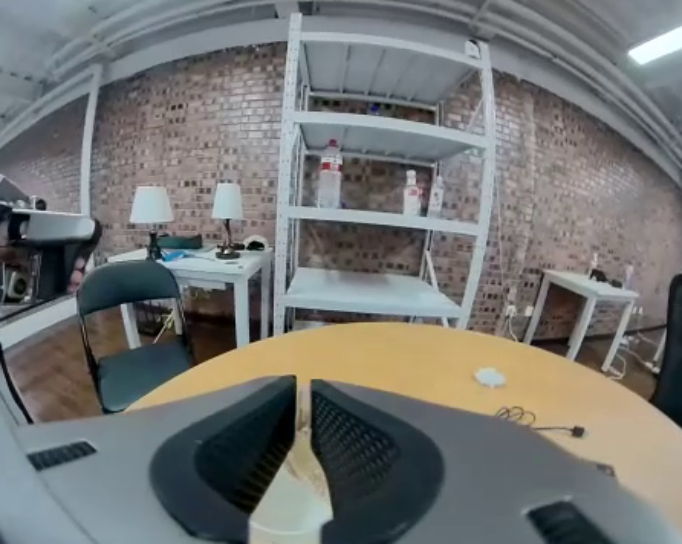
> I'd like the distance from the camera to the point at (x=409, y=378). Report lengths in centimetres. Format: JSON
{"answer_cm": 38.0}
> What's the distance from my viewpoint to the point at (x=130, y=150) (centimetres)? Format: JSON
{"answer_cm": 140.3}
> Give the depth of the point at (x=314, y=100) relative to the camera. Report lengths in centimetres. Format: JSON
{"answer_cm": 135.0}
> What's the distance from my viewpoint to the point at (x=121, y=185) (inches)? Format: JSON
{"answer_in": 58.5}
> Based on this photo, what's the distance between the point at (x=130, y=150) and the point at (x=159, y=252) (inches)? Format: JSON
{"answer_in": 57.3}
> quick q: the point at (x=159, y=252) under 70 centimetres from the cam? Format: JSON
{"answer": false}
